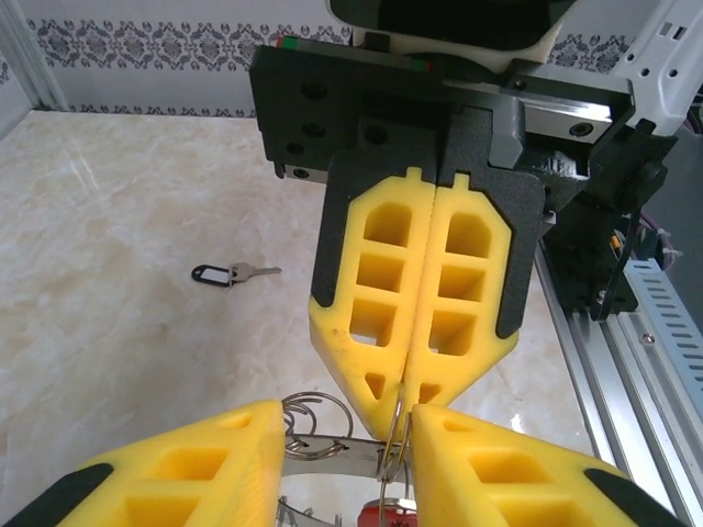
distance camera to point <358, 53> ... 4.3 inches
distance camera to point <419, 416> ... 3.4 inches
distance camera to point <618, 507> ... 2.2 inches
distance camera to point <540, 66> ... 4.5 inches
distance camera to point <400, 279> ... 4.0 inches
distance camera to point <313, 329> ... 4.2 inches
